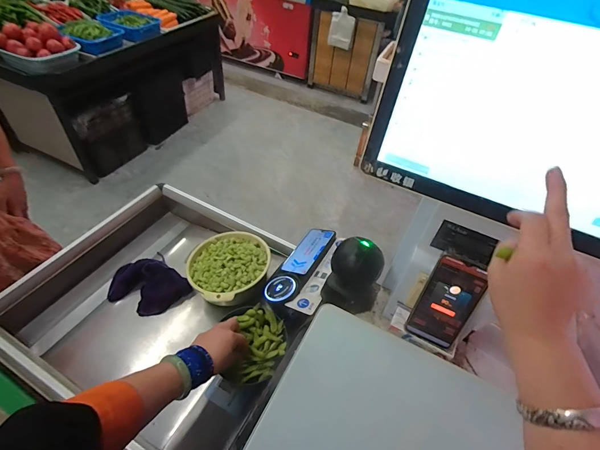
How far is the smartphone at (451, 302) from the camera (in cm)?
50.9
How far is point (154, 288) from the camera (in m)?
0.801
